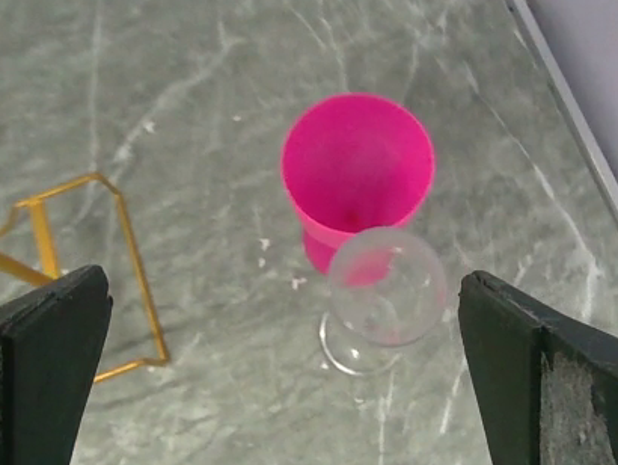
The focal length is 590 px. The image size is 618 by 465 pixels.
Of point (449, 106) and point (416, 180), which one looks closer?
point (416, 180)

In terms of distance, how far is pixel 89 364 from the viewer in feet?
0.46

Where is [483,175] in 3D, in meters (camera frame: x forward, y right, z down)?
(0.491, 0.145, -0.047)

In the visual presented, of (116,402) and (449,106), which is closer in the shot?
(116,402)

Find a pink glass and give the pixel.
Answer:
[356,168]

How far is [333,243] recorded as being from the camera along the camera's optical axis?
34.0 cm

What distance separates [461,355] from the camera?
1.494ft

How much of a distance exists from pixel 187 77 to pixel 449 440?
0.37 meters

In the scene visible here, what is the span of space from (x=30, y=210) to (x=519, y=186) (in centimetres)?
38.8

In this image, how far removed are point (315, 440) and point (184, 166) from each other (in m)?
0.24

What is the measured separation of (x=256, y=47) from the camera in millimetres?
529

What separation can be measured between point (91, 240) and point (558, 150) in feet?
1.30

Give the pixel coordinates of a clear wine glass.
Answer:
[383,296]

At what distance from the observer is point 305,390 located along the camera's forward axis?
45.3 cm

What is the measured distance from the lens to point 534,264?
471 mm

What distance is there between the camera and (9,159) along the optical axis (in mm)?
510

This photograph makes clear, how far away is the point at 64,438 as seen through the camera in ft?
0.41

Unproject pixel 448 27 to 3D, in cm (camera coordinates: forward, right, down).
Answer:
(52.7, 12.6, -18.4)

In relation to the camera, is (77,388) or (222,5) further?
(222,5)
